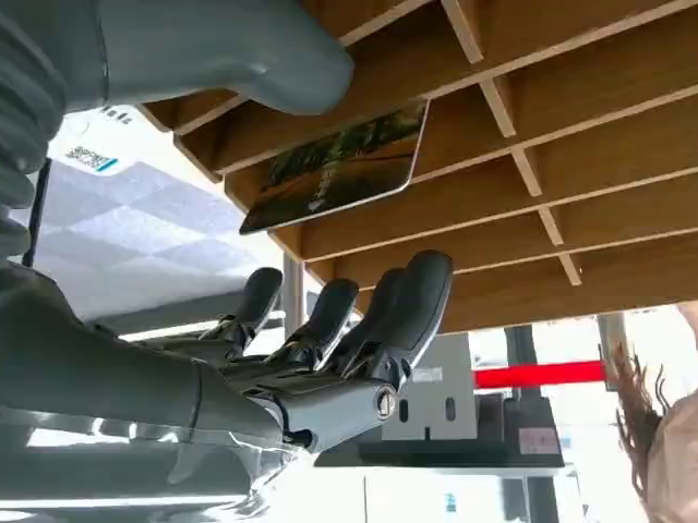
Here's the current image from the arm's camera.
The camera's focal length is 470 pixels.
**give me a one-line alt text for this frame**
A grey robotic hand reaches beside a wooden slotted rack with a dark picture card in it.

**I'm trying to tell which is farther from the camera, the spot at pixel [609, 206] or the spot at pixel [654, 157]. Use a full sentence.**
Of the spot at pixel [609, 206] and the spot at pixel [654, 157], the more remote from the camera is the spot at pixel [609, 206].

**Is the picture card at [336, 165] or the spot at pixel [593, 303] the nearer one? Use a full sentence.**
Between the picture card at [336, 165] and the spot at pixel [593, 303], the one closer to the camera is the picture card at [336, 165].

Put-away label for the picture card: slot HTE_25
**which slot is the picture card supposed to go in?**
The picture card goes in slot HTE_25.

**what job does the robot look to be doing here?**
Handling a card at a rack

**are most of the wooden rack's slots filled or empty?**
Mostly empty

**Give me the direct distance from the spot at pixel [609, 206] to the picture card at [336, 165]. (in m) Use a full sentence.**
The spot at pixel [609, 206] and the picture card at [336, 165] sit about 0.098 meters from each other.

